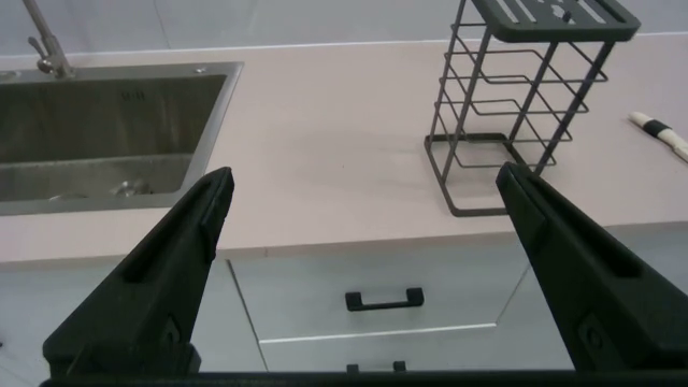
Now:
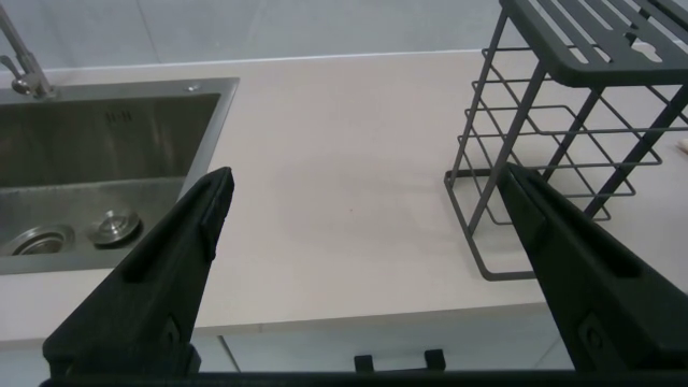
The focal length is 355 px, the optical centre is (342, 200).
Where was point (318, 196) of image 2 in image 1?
[314, 155]
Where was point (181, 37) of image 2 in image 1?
[188, 26]
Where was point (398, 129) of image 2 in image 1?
[385, 104]
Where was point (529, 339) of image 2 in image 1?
[496, 277]
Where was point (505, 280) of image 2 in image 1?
[471, 216]
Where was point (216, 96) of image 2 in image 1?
[222, 77]
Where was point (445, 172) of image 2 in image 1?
[424, 137]
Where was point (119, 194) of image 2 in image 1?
[131, 167]
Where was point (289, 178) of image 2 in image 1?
[289, 142]
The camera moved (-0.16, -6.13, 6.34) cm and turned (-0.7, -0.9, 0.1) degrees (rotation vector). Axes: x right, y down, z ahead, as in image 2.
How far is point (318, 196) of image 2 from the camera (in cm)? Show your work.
Match in image 1: (314, 155)
Lens distortion: small
Corrected for the turn = (314, 155) rotated by (0.7, 0.9, -0.1) degrees = (319, 151)
Shift in y = 151 - 196 = -45 px
Pixels from centre = 151 - 200 = -49 px
Depth = (focal length * move down - pixels from centre * move ahead) / shift = (355 * (-6.13) - (-49) * 6.34) / (-45) = (-2176.15 - (-310.66)) / (-45) = -1865.49 / (-45) = 41.5 cm
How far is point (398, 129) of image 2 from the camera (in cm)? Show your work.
Match in image 1: (385, 104)
Lens distortion: small
Corrected for the turn = (385, 104) rotated by (0.7, 0.9, -0.1) degrees = (391, 99)
Shift in y = 99 - 129 = -30 px
Pixels from centre = 99 - 200 = -101 px
Depth = (focal length * move down - pixels from centre * move ahead) / shift = (355 * (-6.13) - (-101) * 6.34) / (-30) = (-2176.15 - (-640.34)) / (-30) = -1535.81 / (-30) = 51.2 cm
